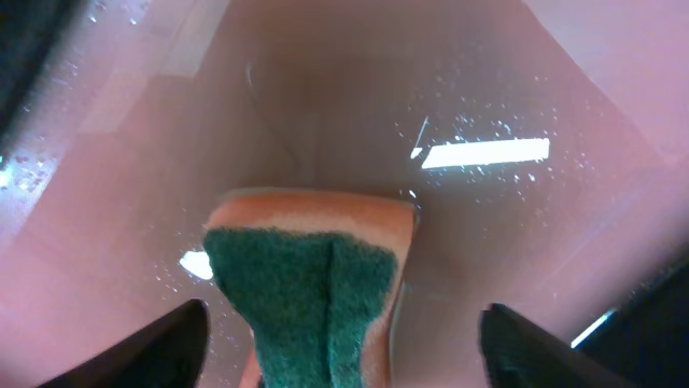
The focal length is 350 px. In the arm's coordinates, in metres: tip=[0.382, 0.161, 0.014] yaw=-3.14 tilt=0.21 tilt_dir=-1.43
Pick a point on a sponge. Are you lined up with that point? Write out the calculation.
Sponge: pixel (307, 248)
Spot straight below the gripper: (342, 319)
Offset right in the image ≈ -0.008 m
Offset up in the image ≈ 0.025 m
Image right, in the arm's axes = (cos(yaw), sin(yaw)) = (cos(-3.14), sin(-3.14)) = (-1.000, -0.002)
Image up, in the arm's axes = (-sin(yaw), cos(yaw)) = (0.002, -1.000)
Move = offset right × image right + offset up × image up = -0.008 × (-1.000, -0.002) + 0.025 × (0.002, -1.000) = (0.008, -0.025) m
Goal = tip + move = (0.382, 0.161) + (0.008, -0.025) = (0.390, 0.136) m
Distance to move = √(0.008² + (-0.025)²) = 0.026 m
Lined up (within 0.02 m)? 0.026 ≥ 0.02, so no
